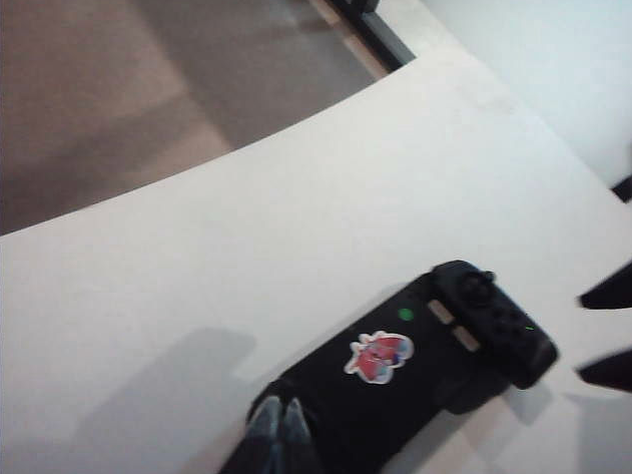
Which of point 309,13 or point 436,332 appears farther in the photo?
point 309,13

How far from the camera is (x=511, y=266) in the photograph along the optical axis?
1.354 feet

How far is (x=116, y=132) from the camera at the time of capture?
1.236 meters

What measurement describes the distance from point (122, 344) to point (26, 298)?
0.222ft

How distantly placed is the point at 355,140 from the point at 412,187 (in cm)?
7.2

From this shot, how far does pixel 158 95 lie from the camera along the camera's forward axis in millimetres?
1330

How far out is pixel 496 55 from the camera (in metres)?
1.211

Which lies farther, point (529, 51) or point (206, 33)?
point (206, 33)

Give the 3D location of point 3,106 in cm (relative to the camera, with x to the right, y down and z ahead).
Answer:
(-80.2, -33.5, 118.7)

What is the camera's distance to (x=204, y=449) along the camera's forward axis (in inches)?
11.07

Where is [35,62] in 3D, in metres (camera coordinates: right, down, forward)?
(-0.774, -0.482, 1.277)

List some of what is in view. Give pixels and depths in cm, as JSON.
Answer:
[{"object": "red sticker", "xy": [378, 355], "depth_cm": 30.8}]

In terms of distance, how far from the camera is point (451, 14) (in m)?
1.326

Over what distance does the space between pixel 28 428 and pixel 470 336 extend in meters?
0.287

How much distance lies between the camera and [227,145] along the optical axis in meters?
1.308

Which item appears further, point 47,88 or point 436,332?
point 47,88

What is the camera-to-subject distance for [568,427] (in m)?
0.348

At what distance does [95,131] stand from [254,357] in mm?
1114
